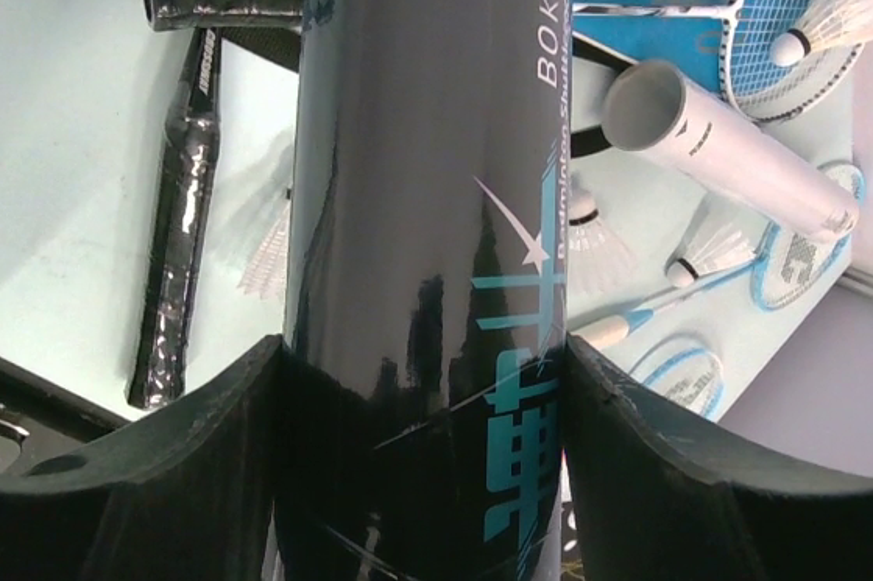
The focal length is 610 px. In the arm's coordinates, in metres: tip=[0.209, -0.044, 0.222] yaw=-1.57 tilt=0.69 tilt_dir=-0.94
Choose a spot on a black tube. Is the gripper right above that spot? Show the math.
Black tube: at (418, 519)
Going straight down, the gripper lands at: (428, 348)
Offset right in the picture ≈ -0.027 m
Offset up in the picture ≈ -0.006 m
Picture right, in the arm's axes = (cos(yaw), sin(yaw)) = (cos(-1.57), sin(-1.57)) = (0.001, -1.000)
Picture up, in the arm's axes = (-sin(yaw), cos(yaw)) = (1.000, 0.001)
Move = offset right × picture right + offset up × picture up = -0.027 × (0.001, -1.000) + (-0.006) × (1.000, 0.001) = (-0.006, 0.027) m
Target = tip + move = (0.209, -0.044) + (-0.006, 0.027) = (0.203, -0.017) m
Distance to move = √((-0.006)² + 0.027²) = 0.028 m
Lined up (within 0.02 m)? 0.028 ≥ 0.02, so no
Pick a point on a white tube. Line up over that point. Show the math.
White tube: at (660, 116)
Going straight down, the gripper lands at: (428, 348)
Offset right in the picture ≈ 0.297 m
Offset up in the picture ≈ -0.016 m, ignoring height (the point only appears above the landing spot because of the viewpoint)
Picture right, in the arm's axes = (cos(yaw), sin(yaw)) = (cos(-1.57), sin(-1.57)) = (0.001, -1.000)
Picture up, in the arm's axes = (-sin(yaw), cos(yaw)) = (1.000, 0.001)
Move = offset right × picture right + offset up × picture up = 0.297 × (0.001, -1.000) + (-0.016) × (1.000, 0.001) = (-0.016, -0.297) m
Target = tip + move = (0.209, -0.044) + (-0.016, -0.297) = (0.193, -0.341) m
Distance to move = √((-0.016)² + (-0.297)²) = 0.297 m
Lined up already (within 0.02 m)? 0.297 ≥ 0.02, so no
